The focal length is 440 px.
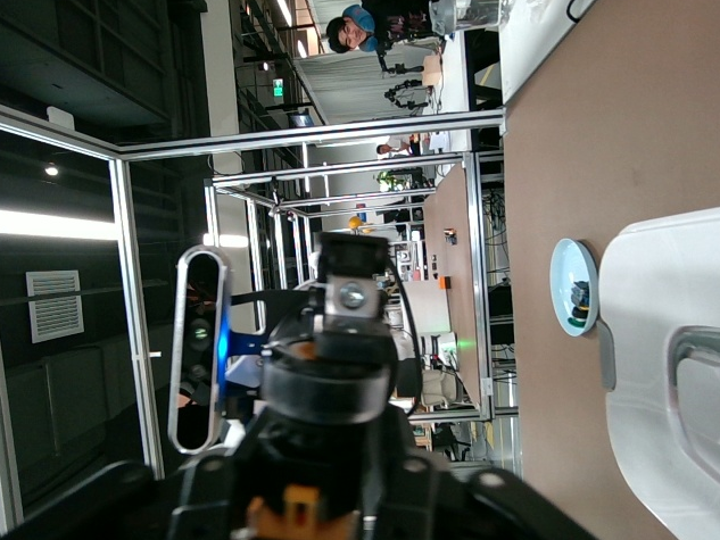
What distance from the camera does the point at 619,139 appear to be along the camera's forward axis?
2.090 ft

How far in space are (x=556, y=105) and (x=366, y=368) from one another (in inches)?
35.22

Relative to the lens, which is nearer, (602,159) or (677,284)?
(677,284)

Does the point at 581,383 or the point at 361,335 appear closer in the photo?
the point at 361,335

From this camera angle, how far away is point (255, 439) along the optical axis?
131 mm

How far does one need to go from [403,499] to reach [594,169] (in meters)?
0.763

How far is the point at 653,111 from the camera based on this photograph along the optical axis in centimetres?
55.2

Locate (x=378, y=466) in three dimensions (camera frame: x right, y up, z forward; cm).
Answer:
(0.5, -5.5, 12.2)

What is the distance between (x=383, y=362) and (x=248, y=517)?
5.6 centimetres

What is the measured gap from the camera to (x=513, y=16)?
107.2cm

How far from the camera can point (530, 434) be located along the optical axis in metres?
1.206

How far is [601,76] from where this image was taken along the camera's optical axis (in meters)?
0.676

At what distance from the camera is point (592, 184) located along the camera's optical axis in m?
0.733

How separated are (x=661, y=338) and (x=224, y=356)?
11.76 inches

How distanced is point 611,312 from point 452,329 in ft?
7.930

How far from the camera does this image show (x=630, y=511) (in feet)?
2.240

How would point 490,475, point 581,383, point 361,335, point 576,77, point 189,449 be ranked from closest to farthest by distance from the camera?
point 490,475 → point 361,335 → point 189,449 → point 576,77 → point 581,383

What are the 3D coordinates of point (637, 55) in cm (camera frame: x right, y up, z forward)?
(36.8, 28.5, 57.6)

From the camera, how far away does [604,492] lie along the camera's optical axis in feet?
2.528

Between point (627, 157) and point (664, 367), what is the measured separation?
42.3 centimetres

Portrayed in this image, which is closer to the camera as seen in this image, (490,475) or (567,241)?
(490,475)

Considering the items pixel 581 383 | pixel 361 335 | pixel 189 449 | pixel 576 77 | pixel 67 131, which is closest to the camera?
pixel 361 335

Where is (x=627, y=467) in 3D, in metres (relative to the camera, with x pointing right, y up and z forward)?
(0.226, -0.167, 0.367)
